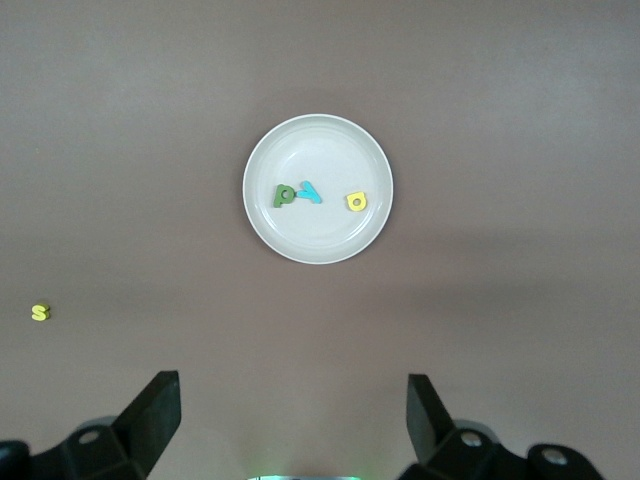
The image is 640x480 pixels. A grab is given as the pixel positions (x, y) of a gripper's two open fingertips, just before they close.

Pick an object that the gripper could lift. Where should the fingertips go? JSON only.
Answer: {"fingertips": [[309, 210], [320, 176]]}

